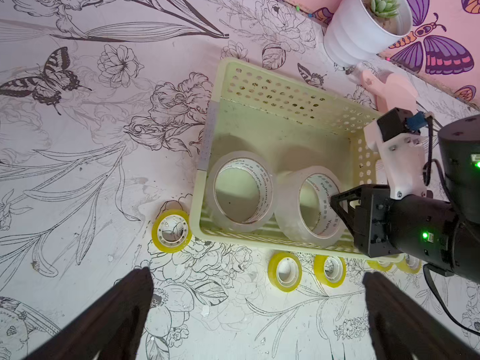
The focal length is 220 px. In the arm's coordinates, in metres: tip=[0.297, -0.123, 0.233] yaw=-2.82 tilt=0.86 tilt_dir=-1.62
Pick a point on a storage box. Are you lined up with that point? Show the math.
Storage box: pixel (280, 96)
Going straight down, the gripper lands at: (192, 250)
Offset right in the image ≈ 0.110 m
Offset up in the image ≈ 0.210 m
Image right, in the arm's axes = (cos(yaw), sin(yaw)) = (cos(-2.82), sin(-2.82)) = (-0.949, -0.316)
Image up, in the arm's axes = (-sin(yaw), cos(yaw)) = (0.316, -0.949)
Move = offset right × image right + offset up × image up = 0.110 × (-0.949, -0.316) + 0.210 × (0.316, -0.949) = (-0.038, -0.234) m
Goal = tip + move = (0.297, -0.123) + (-0.038, -0.234) = (0.259, -0.357) m
Length of the move = √((-0.038)² + (-0.234)²) = 0.237 m
Lined up (within 0.02 m)? 0.237 ≥ 0.02, so no
